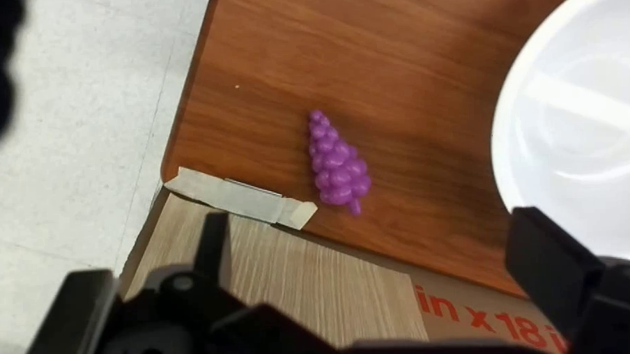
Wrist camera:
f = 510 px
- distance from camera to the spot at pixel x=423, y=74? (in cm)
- 39.9 cm
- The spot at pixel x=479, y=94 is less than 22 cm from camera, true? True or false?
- False
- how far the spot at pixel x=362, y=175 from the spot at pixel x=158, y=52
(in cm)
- 83.7 cm
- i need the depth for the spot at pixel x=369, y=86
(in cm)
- 39.9 cm
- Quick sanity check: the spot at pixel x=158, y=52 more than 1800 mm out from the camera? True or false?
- False
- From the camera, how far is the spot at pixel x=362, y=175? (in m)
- 0.391 m
